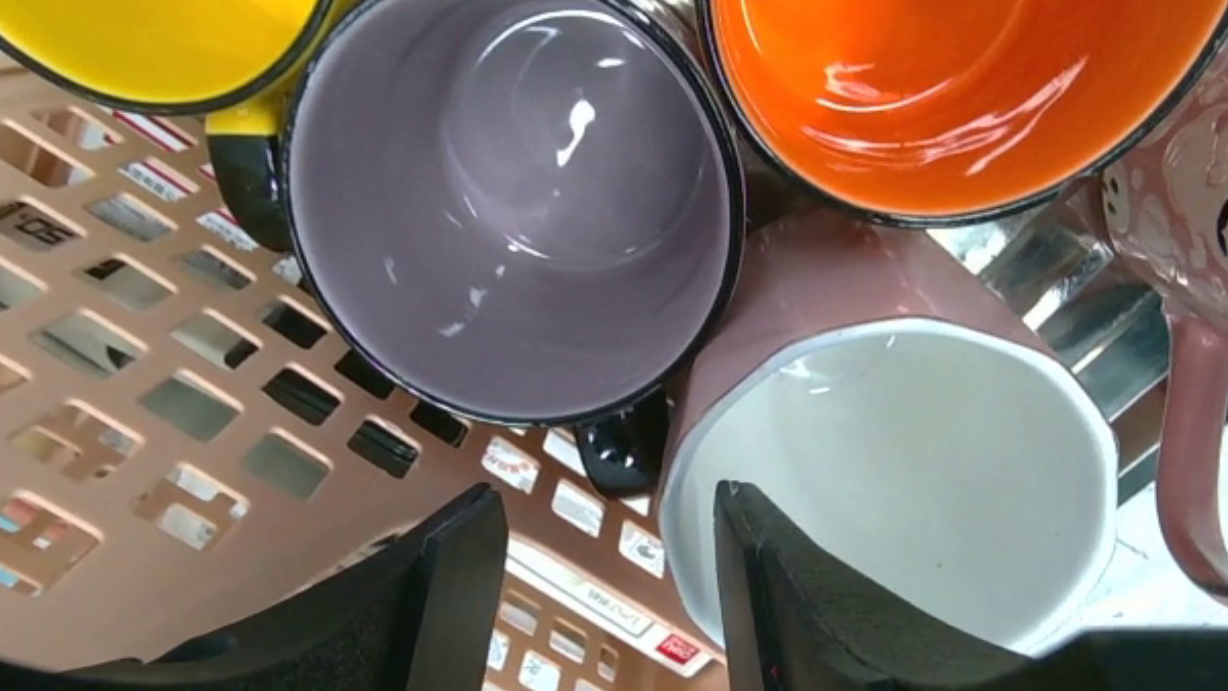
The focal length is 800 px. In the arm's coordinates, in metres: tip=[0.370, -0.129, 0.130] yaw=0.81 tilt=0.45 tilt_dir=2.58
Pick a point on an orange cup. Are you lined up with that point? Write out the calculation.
Orange cup: at (936, 60)
Going straight down, the gripper lands at: (629, 411)
Offset right in the picture ~ 0.072 m
Offset up in the picture ~ 0.073 m
Picture right, in the arm's axes = (cos(yaw), sin(yaw)) = (cos(0.81), sin(0.81)) = (0.689, 0.724)
Picture up, in the arm's axes = (-sin(yaw), cos(yaw)) = (-0.724, 0.689)
Move = offset right * picture right + offset up * picture up = 0.072 * (0.689, 0.724) + 0.073 * (-0.724, 0.689) = (-0.003, 0.102) m
Goal = tip + move = (0.370, -0.129) + (-0.003, 0.102) = (0.367, -0.027) m
Length of the move = sqrt((-0.003)**2 + 0.102**2) = 0.102 m
Lined up (within 0.02 m)? 0.102 >= 0.02, so no
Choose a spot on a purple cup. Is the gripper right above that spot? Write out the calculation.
Purple cup: at (513, 182)
Going straight down, the gripper lands at: (629, 411)
Offset right in the picture ~ -0.039 m
Offset up in the picture ~ 0.040 m
Picture right, in the arm's axes = (cos(yaw), sin(yaw)) = (cos(0.81), sin(0.81)) = (0.689, 0.724)
Picture up, in the arm's axes = (-sin(yaw), cos(yaw)) = (-0.724, 0.689)
Move = offset right * picture right + offset up * picture up = -0.039 * (0.689, 0.724) + 0.040 * (-0.724, 0.689) = (-0.056, -0.001) m
Goal = tip + move = (0.370, -0.129) + (-0.056, -0.001) = (0.314, -0.130) m
Length of the move = sqrt((-0.056)**2 + (-0.001)**2) = 0.056 m
Lined up (within 0.02 m)? 0.056 >= 0.02, so no
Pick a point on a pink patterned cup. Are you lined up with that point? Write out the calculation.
Pink patterned cup: at (1196, 203)
Going straight down, the gripper lands at: (629, 411)
Offset right in the picture ~ 0.121 m
Offset up in the picture ~ 0.046 m
Picture right, in the arm's axes = (cos(yaw), sin(yaw)) = (cos(0.81), sin(0.81)) = (0.689, 0.724)
Picture up, in the arm's axes = (-sin(yaw), cos(yaw)) = (-0.724, 0.689)
Move = offset right * picture right + offset up * picture up = 0.121 * (0.689, 0.724) + 0.046 * (-0.724, 0.689) = (0.050, 0.119) m
Goal = tip + move = (0.370, -0.129) + (0.050, 0.119) = (0.420, -0.010) m
Length of the move = sqrt(0.050**2 + 0.119**2) = 0.129 m
Lined up (within 0.02 m)? 0.129 >= 0.02, so no
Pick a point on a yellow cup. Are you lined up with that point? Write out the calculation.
Yellow cup: at (152, 5)
Going straight down, the gripper lands at: (629, 411)
Offset right in the picture ~ -0.105 m
Offset up in the picture ~ 0.085 m
Picture right, in the arm's axes = (cos(yaw), sin(yaw)) = (cos(0.81), sin(0.81)) = (0.689, 0.724)
Picture up, in the arm's axes = (-sin(yaw), cos(yaw)) = (-0.724, 0.689)
Move = offset right * picture right + offset up * picture up = -0.105 * (0.689, 0.724) + 0.085 * (-0.724, 0.689) = (-0.134, -0.017) m
Goal = tip + move = (0.370, -0.129) + (-0.134, -0.017) = (0.236, -0.146) m
Length of the move = sqrt((-0.134)**2 + (-0.017)**2) = 0.135 m
Lined up (within 0.02 m)? 0.135 >= 0.02, so no
